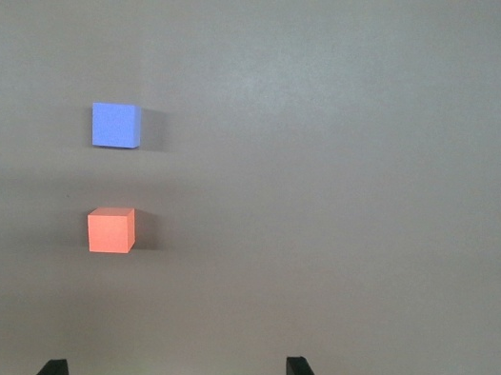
To centre the blue block located at (116,123) in the photo, should the blue block located at (116,123) be slid right or left, as seen from the camera?
Answer:
Right.
If every pixel's x were replaced by width minus x, which side would the blue block located at (116,123) land on, left or right?
Answer:
Right.
To get rid of the orange block located at (110,224) with a single half-width crop, which side should I cut away, left or right?
Answer:
Left.
To drag a selection box from the center of the blue block located at (116,123) to the center of the orange block located at (110,224) in top-origin pixel coordinates, would the y displacement be positive or negative?
Answer:
Positive.
